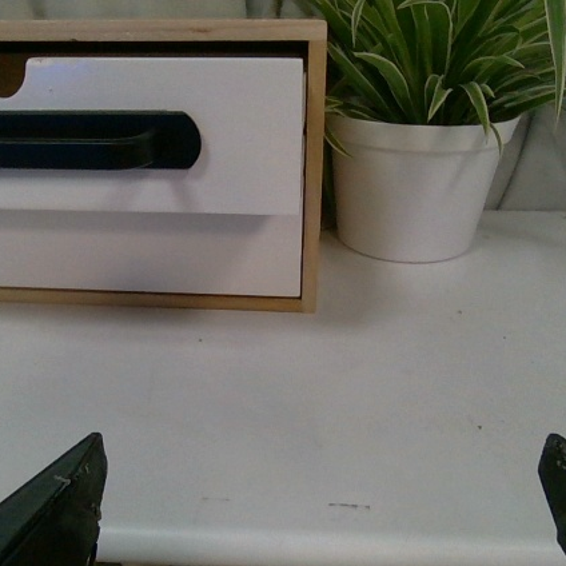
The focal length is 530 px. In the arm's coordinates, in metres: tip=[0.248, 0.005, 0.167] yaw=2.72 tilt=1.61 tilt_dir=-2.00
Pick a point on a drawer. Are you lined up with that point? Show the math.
Drawer: pixel (228, 175)
Going straight down, the gripper lands: below the picture
Error right in the picture ~ -0.031 m
Error up in the picture ~ 0.220 m
Picture right, in the arm's axes = (cos(yaw), sin(yaw)) = (cos(2.72), sin(2.72)) = (-0.912, 0.409)
Picture up, in the arm's axes = (-sin(yaw), cos(yaw)) = (-0.409, -0.912)
Move = error right * picture right + error up * picture up = -0.031 * (-0.912, 0.409) + 0.220 * (-0.409, -0.912) = (-0.062, -0.213) m
Goal = tip + move = (0.248, 0.005) + (-0.062, -0.213) = (0.186, -0.208) m
Length of the move = sqrt((-0.062)**2 + (-0.213)**2) = 0.222 m
Lined up (within 0.02 m)? 0.222 >= 0.02, so no
